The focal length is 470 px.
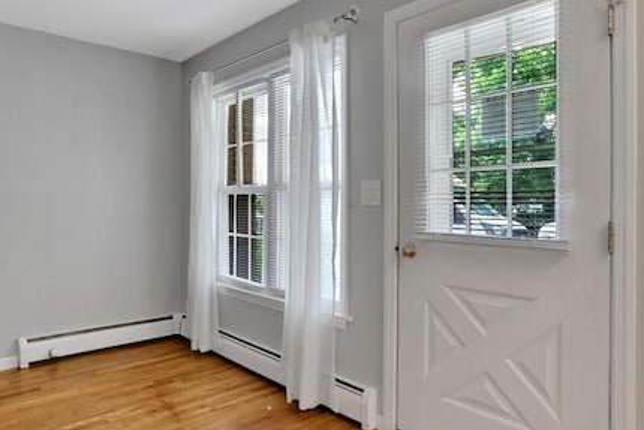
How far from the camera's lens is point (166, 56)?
13.7 ft

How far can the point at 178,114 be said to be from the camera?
14.2ft

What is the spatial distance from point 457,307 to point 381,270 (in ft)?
1.56

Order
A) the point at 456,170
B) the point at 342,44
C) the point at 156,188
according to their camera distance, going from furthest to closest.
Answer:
the point at 156,188
the point at 342,44
the point at 456,170

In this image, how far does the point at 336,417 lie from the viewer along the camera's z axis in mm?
2687

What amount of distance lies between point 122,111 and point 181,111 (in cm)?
56

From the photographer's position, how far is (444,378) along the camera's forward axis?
2248 millimetres

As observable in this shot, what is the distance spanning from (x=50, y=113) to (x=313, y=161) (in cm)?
230

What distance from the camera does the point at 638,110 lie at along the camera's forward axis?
5.48 ft

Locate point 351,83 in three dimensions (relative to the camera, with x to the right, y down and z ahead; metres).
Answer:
(0.17, -0.76, 2.68)

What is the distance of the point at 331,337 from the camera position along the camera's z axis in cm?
274

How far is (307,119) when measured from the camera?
9.09ft

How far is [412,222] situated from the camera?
2369 mm

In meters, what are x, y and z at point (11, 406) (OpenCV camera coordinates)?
(-1.90, 1.17, 2.79)

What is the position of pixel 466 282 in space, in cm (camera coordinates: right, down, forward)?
(66, 31, 216)

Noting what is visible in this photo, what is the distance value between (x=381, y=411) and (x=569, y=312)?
1161 mm

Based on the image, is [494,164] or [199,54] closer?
[494,164]

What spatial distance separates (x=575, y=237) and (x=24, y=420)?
2998 millimetres

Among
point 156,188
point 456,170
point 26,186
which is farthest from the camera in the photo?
point 156,188

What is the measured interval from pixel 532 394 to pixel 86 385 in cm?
277

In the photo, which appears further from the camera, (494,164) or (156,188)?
(156,188)

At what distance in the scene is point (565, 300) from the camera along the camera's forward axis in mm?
1850

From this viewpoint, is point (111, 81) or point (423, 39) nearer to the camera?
point (423, 39)
